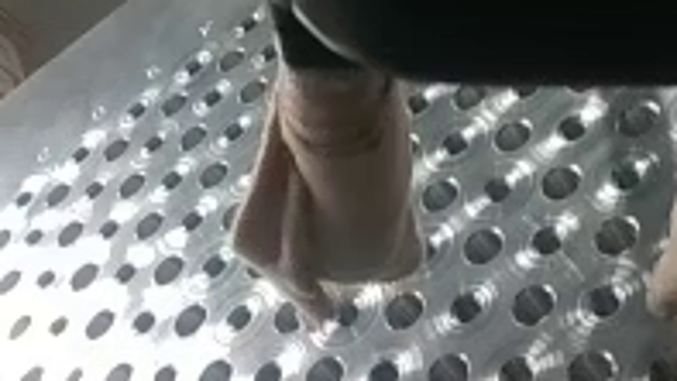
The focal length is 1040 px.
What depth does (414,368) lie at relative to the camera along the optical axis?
194 millimetres

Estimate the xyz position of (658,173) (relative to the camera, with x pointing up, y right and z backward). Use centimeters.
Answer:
(0.3, 6.0, -19.0)

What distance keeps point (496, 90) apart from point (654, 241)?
0.062m

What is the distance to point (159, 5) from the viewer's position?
1.127 feet

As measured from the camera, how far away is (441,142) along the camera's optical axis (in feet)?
0.750

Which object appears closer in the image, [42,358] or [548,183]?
[548,183]

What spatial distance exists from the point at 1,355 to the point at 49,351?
0.017 meters

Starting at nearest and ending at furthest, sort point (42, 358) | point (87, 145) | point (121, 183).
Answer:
1. point (42, 358)
2. point (121, 183)
3. point (87, 145)

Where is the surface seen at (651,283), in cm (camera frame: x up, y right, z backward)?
(-1.5, 5.1, -16.6)

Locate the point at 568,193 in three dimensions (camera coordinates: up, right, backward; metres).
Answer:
(-0.001, 0.044, -0.199)

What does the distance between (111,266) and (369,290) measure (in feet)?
0.271

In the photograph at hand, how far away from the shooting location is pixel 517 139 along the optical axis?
217 mm

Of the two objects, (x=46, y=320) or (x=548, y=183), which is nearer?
(x=548, y=183)

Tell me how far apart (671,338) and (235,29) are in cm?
17.9

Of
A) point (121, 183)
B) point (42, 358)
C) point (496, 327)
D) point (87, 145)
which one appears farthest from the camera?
point (87, 145)

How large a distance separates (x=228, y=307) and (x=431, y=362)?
59mm

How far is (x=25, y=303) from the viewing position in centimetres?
27.8

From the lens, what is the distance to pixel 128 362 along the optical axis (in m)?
0.241

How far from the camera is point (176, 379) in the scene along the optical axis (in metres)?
0.229

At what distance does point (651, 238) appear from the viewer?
181 mm

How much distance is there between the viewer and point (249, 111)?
27.8cm

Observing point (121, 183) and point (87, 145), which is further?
point (87, 145)

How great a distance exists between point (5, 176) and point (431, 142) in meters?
0.151
